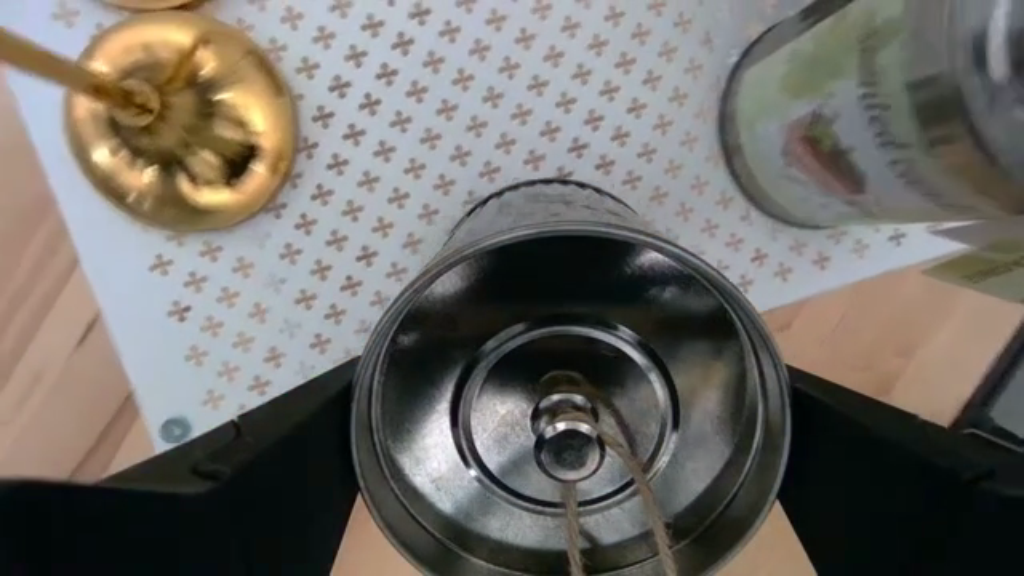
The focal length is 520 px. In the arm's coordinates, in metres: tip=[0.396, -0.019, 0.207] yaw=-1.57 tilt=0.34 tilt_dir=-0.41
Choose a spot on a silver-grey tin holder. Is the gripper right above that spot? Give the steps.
Silver-grey tin holder: pixel (568, 416)
Spot straight below the gripper: (564, 383)
Gap right in the picture ~ -0.006 m
Gap up in the picture ~ 0.001 m
Picture right, in the arm's axes = (cos(yaw), sin(yaw)) = (cos(-1.57), sin(-1.57)) = (0.001, -1.000)
Picture up, in the arm's axes = (-sin(yaw), cos(yaw)) = (1.000, 0.001)
Move = gap right * picture right + gap up * picture up = -0.006 * (0.001, -1.000) + 0.001 * (1.000, 0.001) = (0.001, 0.006) m
Target = tip + move = (0.396, -0.019) + (0.001, 0.006) = (0.397, -0.013) m
Length of the move = sqrt(0.001**2 + 0.006**2) = 0.006 m
Lined up (within 0.02 m)? 0.006 < 0.02, so yes
